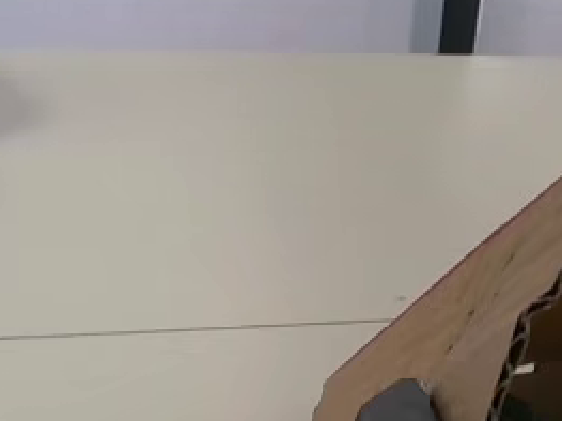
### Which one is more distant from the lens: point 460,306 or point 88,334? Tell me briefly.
It's point 88,334.

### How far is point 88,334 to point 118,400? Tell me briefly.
Just about 4.6 cm.

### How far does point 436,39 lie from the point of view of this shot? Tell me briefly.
Depth: 90.0 cm.

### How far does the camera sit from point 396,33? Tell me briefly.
About 90.1 cm from the camera.

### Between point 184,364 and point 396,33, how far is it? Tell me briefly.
Straight line: 65.9 cm.

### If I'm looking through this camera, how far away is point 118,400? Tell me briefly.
Approximately 28.6 cm.

